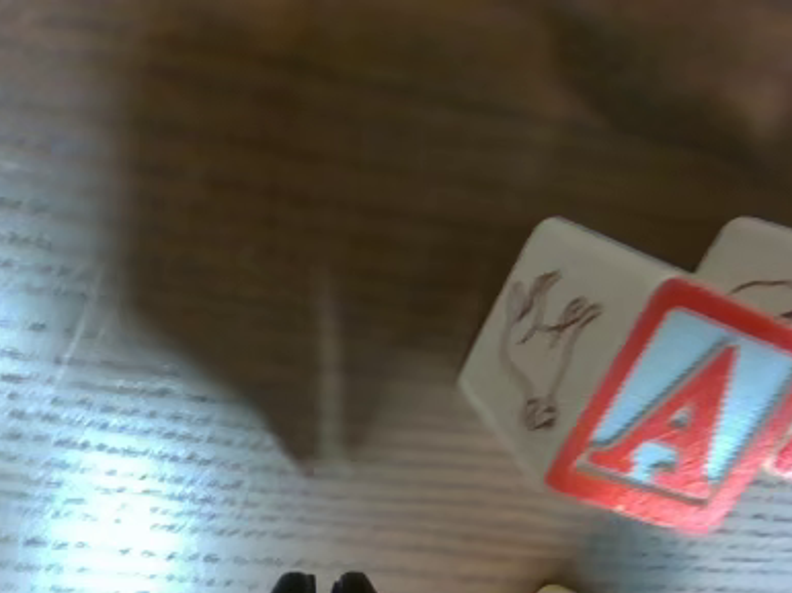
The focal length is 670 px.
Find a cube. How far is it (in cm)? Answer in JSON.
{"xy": [635, 382], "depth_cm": 7.7}
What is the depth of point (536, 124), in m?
0.093
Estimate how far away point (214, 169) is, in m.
0.089
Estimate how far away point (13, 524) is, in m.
0.107
